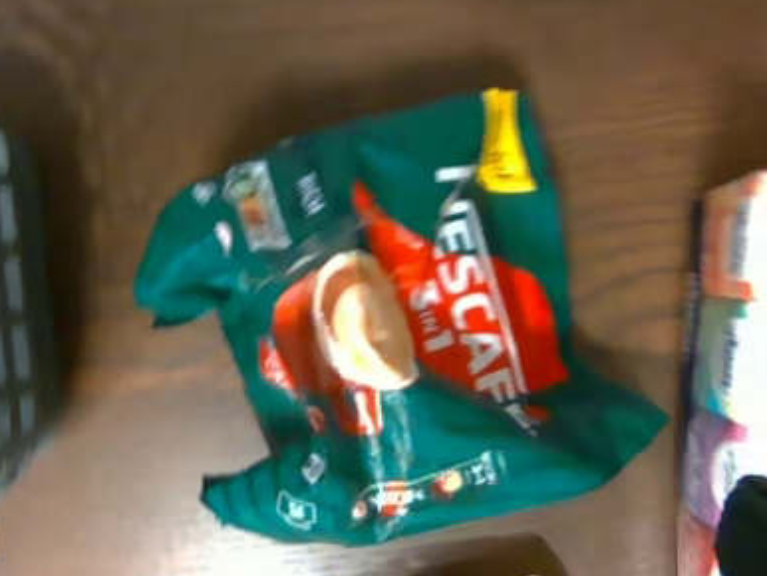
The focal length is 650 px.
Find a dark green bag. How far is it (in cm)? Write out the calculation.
Pixel: (458, 428)
Opposite edges: (325, 129), (455, 523)
Span in the image = √((455 − 325)² + (523 − 129)²) = 415 px
True span ≈ 17.7 cm
Depth = focal length × true span ÷ span in the image = 650 × 17.7 ÷ 415 = 27.7 cm
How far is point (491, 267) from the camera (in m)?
0.297
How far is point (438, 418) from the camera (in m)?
0.256
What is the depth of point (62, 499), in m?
0.380
